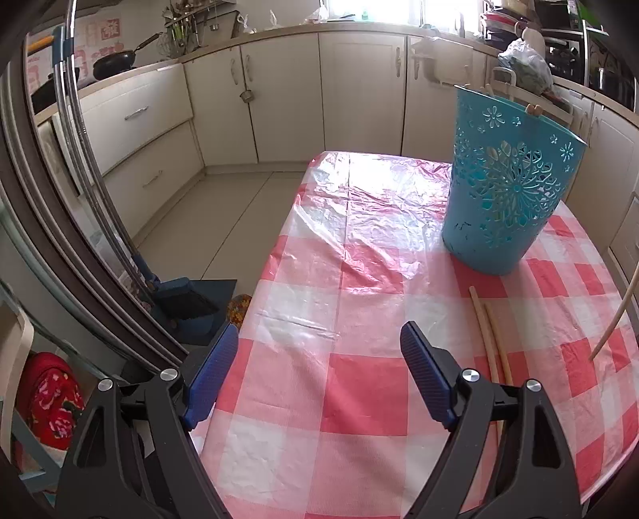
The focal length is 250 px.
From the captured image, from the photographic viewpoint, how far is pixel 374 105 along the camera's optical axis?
919 mm

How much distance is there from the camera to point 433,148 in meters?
0.988

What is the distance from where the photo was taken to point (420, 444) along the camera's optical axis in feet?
0.362

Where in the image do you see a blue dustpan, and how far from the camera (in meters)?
(223, 291), 0.739 meters

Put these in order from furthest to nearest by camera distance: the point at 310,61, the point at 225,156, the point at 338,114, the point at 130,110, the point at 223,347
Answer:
the point at 225,156, the point at 338,114, the point at 310,61, the point at 130,110, the point at 223,347

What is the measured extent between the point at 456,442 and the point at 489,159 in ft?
0.597

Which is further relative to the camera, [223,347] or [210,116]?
[210,116]

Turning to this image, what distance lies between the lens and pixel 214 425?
12.2 cm

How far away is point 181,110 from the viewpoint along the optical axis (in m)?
0.956

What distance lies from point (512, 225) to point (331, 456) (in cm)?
21.6

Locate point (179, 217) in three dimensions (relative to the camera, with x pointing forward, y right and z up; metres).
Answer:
(1.076, -0.691, 0.209)

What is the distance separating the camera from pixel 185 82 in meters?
0.893

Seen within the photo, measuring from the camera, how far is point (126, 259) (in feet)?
1.284

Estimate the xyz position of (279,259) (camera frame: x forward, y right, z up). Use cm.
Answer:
(22.7, -3.6, 0.0)

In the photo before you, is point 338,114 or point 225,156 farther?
point 225,156

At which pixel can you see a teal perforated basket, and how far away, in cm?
(507, 187), 13.9 cm

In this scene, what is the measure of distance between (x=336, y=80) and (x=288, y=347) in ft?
3.613

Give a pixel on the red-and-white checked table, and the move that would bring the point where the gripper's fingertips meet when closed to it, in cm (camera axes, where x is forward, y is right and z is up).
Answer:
(360, 359), offset (2.8, 2.9, -3.5)

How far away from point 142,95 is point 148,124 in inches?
5.88

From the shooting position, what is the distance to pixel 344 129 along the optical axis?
1.037 meters
